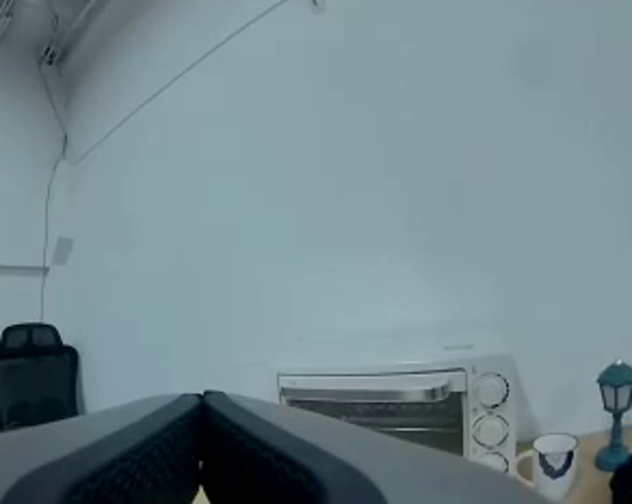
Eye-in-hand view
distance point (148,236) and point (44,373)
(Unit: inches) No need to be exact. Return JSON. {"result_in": 37}
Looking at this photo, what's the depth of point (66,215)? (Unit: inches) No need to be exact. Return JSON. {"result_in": 60}
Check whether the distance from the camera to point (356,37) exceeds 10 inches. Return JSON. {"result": true}
